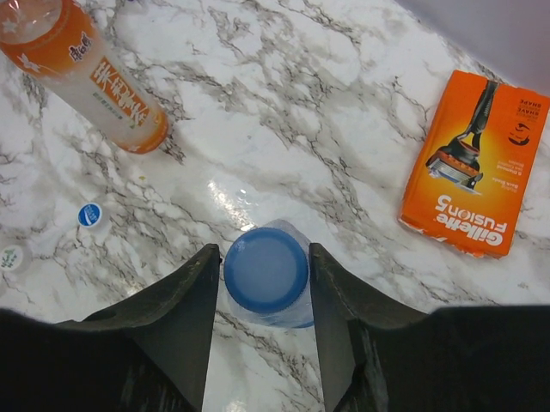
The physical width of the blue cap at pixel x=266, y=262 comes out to 3.0 centimetres.
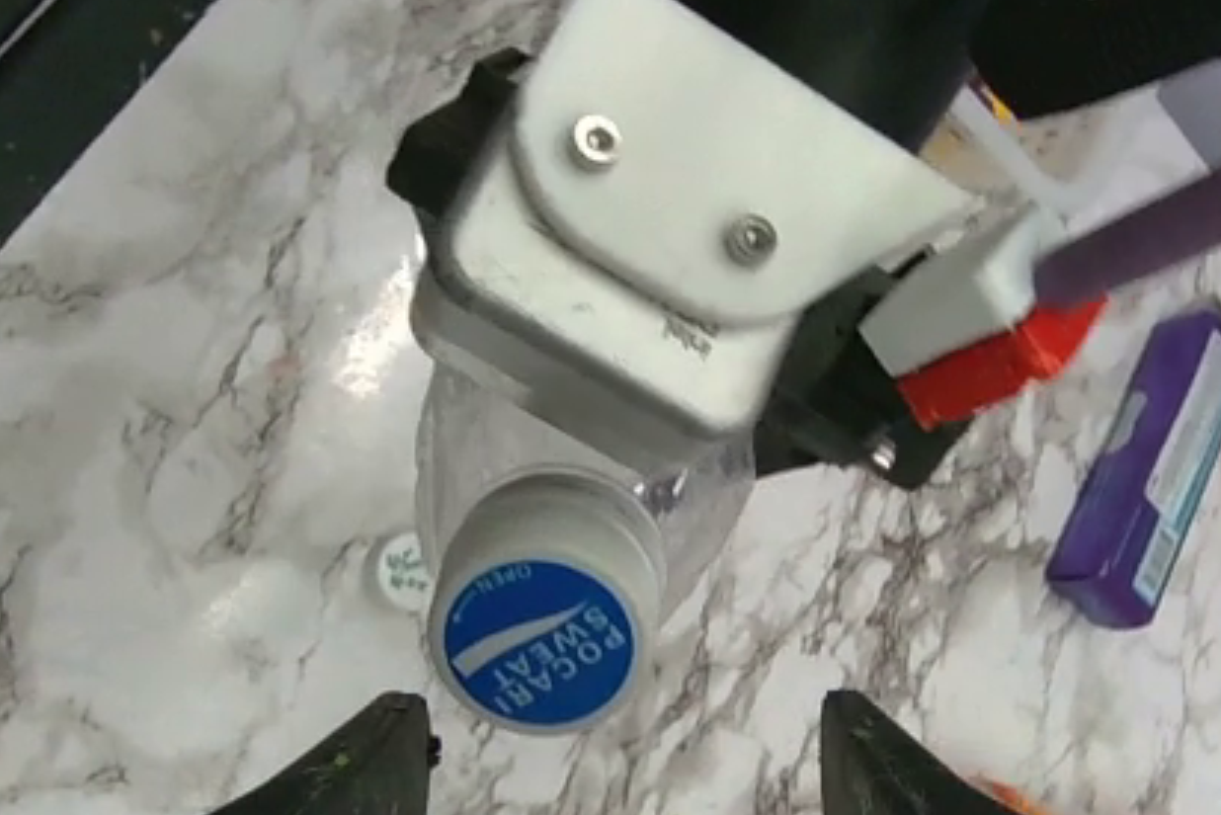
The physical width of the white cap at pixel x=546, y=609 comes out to 2.8 centimetres.
